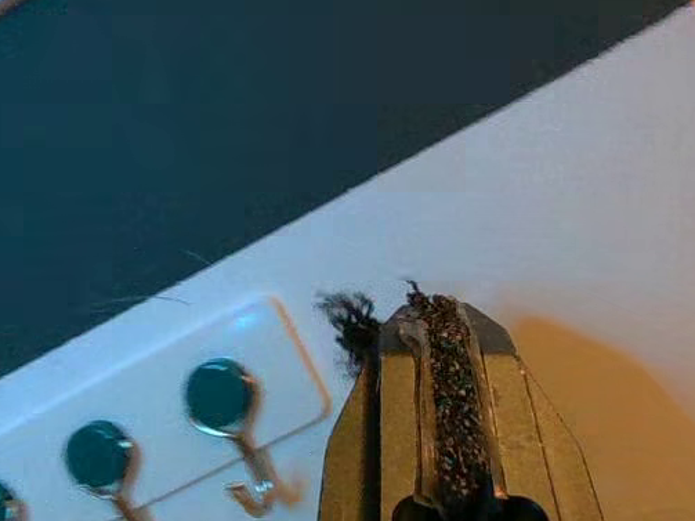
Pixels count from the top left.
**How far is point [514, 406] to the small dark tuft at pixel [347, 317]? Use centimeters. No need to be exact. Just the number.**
8

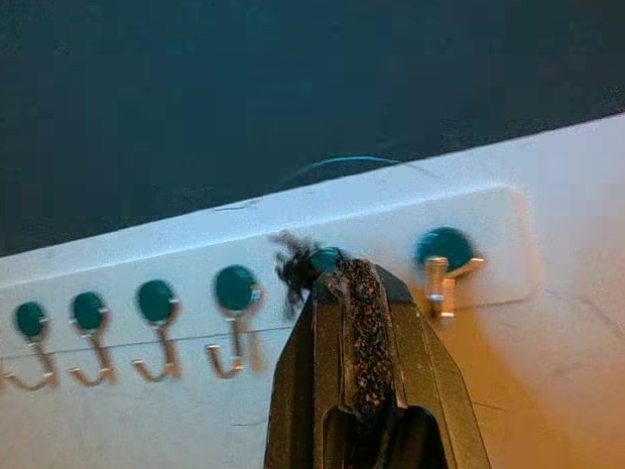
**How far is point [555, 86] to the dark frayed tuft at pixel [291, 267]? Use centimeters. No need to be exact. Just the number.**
11

